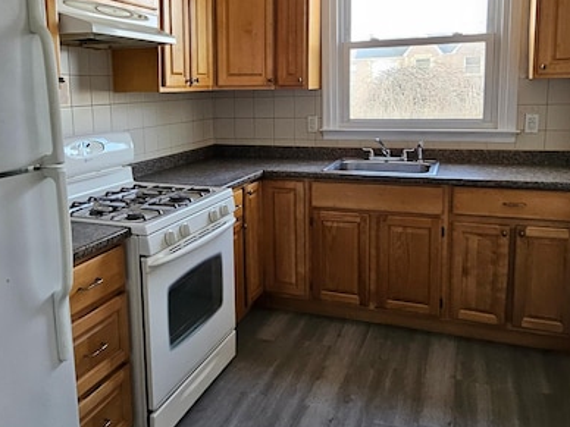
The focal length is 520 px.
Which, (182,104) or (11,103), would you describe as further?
(182,104)

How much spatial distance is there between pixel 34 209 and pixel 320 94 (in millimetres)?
2600

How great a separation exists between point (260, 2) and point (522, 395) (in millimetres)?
2484

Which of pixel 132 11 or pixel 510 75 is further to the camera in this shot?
pixel 510 75

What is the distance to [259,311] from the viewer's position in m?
3.31

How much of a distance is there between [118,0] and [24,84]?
1202 millimetres

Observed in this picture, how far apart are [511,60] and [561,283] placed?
1291 millimetres

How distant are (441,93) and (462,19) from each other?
458mm

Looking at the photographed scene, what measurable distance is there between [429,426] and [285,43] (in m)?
2.21

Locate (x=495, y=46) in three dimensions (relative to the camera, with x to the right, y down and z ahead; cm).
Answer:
(125, -101, 317)

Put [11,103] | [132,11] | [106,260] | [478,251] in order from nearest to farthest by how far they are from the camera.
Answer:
[11,103]
[106,260]
[132,11]
[478,251]

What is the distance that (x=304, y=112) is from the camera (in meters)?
3.57

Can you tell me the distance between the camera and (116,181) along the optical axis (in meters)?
2.53

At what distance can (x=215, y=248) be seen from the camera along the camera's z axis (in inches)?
93.4

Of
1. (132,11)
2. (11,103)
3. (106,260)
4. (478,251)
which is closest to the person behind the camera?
(11,103)

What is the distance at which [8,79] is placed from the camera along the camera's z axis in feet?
3.56

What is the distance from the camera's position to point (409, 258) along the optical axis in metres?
3.00

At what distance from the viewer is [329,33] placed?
342cm

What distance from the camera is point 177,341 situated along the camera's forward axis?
211cm

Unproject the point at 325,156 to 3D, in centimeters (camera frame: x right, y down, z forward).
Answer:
(27, -40, 356)

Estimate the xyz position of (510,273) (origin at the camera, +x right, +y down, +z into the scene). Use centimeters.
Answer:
(115, 30, 287)

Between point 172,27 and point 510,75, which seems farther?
point 510,75

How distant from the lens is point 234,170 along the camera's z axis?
3.06 meters
